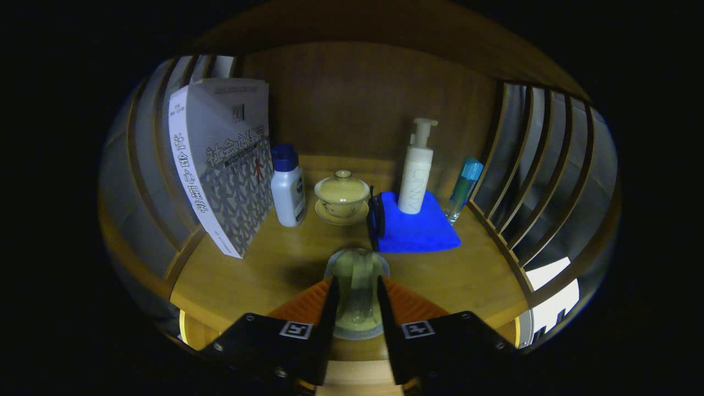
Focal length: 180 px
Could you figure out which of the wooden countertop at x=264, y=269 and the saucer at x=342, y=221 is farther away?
The saucer, I'd say.
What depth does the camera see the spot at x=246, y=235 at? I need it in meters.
I'd say 0.214 m.
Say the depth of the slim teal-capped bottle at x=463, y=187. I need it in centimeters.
I'd say 25.7 cm.
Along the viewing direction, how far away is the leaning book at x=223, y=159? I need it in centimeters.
14.8 cm, roughly.
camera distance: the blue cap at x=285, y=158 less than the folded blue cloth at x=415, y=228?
yes
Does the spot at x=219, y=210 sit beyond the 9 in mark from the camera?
no
